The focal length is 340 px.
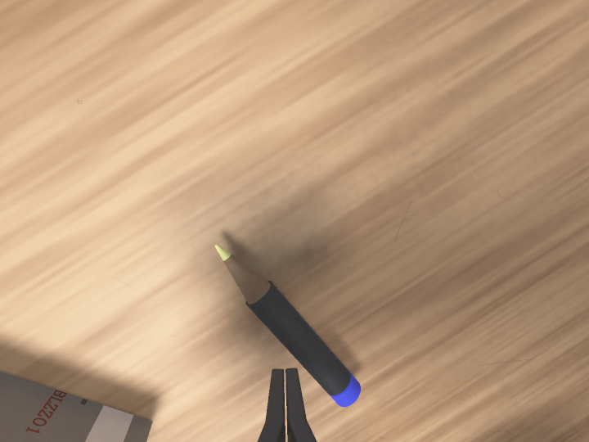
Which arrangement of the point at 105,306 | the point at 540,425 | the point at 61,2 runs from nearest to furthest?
the point at 61,2
the point at 105,306
the point at 540,425

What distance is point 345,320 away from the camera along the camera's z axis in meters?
0.16

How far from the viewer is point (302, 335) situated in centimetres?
14.4

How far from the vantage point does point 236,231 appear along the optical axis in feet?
0.47

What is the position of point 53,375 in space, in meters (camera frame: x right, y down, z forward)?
(-0.102, 0.065, 0.144)

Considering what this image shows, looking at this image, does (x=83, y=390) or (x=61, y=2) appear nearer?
(x=61, y=2)

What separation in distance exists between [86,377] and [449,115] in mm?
193

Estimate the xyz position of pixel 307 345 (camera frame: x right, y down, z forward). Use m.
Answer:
(0.005, 0.053, 0.144)

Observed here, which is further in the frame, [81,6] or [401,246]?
[401,246]

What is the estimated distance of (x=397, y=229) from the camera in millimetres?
154

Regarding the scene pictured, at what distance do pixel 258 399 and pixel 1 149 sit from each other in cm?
14.8

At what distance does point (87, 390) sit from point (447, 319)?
170 millimetres

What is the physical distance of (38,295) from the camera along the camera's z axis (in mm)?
136

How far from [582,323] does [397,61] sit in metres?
0.17

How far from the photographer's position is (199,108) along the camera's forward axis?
13.0cm

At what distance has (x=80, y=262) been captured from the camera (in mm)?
136

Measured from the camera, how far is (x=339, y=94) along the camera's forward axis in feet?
0.45
